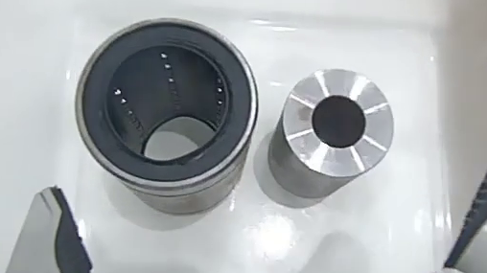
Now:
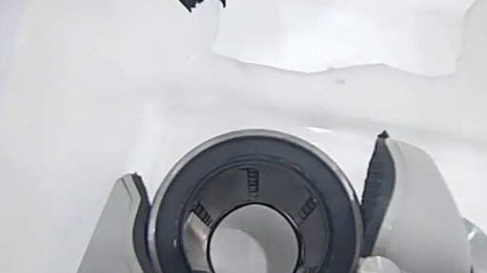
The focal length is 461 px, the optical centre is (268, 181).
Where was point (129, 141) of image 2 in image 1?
[59, 60]
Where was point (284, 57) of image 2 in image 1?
out of view
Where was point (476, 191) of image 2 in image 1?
[392, 69]
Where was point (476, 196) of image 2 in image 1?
[393, 74]
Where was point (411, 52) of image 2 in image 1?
out of view
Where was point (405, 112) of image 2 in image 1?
out of view
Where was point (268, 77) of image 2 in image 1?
out of view
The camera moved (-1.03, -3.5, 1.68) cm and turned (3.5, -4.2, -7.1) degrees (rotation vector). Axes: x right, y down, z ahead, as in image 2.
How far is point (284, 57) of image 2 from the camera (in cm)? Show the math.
In image 1: out of view, so can't triangulate
Depth ≈ 15.7 cm
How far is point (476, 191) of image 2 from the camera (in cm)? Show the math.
In image 1: (392, 69)
Lens distortion: too large to triangulate
Depth ≈ 19.2 cm
